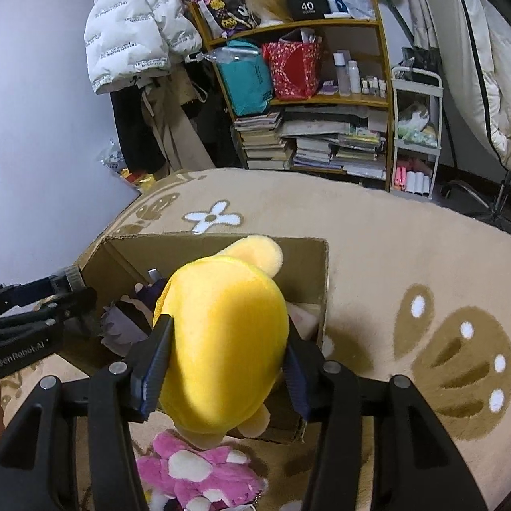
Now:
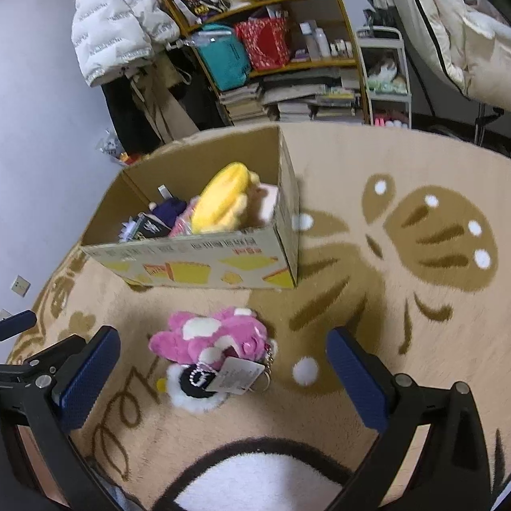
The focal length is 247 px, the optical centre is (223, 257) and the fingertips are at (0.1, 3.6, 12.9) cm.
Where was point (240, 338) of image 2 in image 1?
[231, 494]
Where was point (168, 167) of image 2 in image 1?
[164, 248]
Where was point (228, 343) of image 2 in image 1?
[219, 497]
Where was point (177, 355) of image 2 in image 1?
[162, 488]
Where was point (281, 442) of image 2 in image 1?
out of view
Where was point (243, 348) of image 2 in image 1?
[234, 501]
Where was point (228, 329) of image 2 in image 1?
[219, 482]
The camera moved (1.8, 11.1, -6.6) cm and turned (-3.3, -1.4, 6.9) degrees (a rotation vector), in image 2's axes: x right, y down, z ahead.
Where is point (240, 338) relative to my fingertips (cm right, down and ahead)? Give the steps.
In image 1: (231, 494)
Lens distortion: too large to triangulate
Depth ≈ 20.5 cm
Right of the camera ≈ 1.5 cm
Down from the camera ≈ 7.0 cm
Offset = (right, down, depth) - fingertips = (1.5, 7.0, 20.5) - (0.1, 3.6, 12.9) = (1.4, 3.4, 7.6) cm
Between the fingers? no
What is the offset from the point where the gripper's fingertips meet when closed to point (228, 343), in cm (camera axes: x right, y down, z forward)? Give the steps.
In image 1: (219, 497)
Lens distortion: too large to triangulate
Depth ≈ 20.4 cm
Right of the camera ≈ 0.5 cm
Down from the camera ≈ 7.4 cm
Offset = (right, down, depth) - fingertips = (0.5, 7.4, 20.4) - (0.1, 3.6, 12.9) = (0.4, 3.8, 7.5) cm
Between the fingers? no
